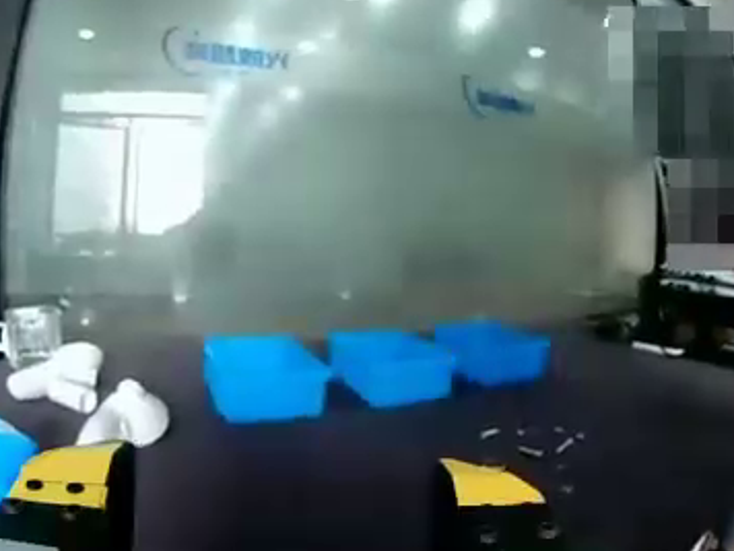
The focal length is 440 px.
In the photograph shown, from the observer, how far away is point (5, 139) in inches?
20.41

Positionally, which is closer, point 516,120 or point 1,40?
point 1,40

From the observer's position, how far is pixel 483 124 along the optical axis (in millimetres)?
947

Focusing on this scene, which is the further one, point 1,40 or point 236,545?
point 1,40

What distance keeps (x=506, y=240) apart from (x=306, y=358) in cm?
66.6

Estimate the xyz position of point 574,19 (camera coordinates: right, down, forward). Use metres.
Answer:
(0.692, -0.775, 1.092)

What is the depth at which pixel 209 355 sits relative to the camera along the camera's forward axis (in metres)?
0.486

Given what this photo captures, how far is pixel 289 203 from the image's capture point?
772 millimetres

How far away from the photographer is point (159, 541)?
215mm

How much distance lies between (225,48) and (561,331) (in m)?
0.895

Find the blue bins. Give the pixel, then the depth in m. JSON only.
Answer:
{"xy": [374, 370], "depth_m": 0.481}

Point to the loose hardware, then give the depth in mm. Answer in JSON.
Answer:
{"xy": [535, 450], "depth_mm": 378}

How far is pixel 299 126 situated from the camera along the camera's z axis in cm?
76.2

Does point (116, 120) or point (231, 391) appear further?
point (116, 120)

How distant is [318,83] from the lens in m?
0.768

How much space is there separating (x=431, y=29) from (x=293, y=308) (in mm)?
678

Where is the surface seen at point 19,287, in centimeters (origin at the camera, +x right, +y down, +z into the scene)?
(-58.6, 2.6, 57.3)

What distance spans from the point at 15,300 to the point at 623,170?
1.643 metres

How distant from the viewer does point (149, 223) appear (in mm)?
668
